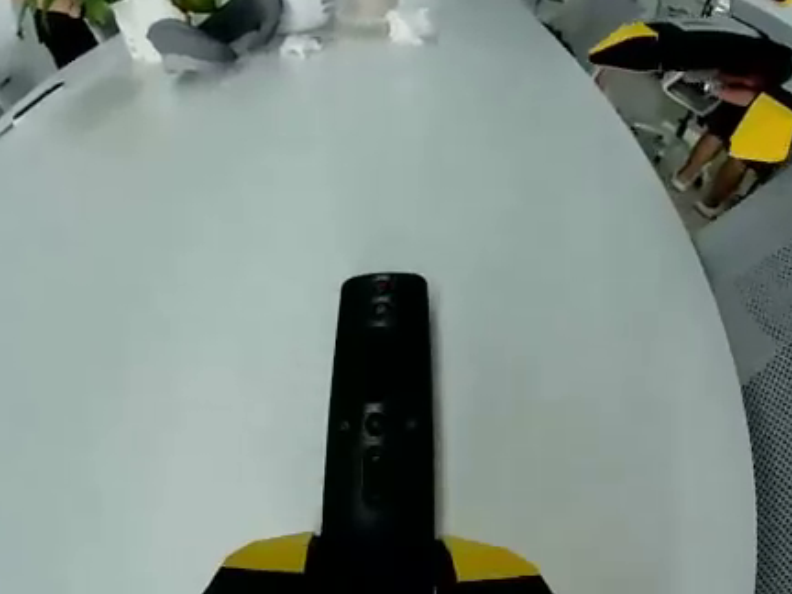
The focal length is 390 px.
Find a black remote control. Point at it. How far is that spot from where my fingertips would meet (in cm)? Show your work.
Where the fingertips would meet: at (378, 494), depth ≈ 12.4 cm
Black remote control: at (374, 545), depth ≈ 10.2 cm
Ahead = object depth - fingertip depth = 10.2 - 12.4 = -2.2 cm
Right of the fingertips ≈ -0.1 cm
Down from the fingertips ≈ 0.8 cm
Total distance = sqrt(ahead^2 + right^2 + down^2) = sqrt((-2.2)^2 + (-0.1)^2 + 0.8^2) = 2.3 cm
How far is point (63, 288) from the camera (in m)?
0.172
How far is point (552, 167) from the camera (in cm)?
23.9
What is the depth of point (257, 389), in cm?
15.0
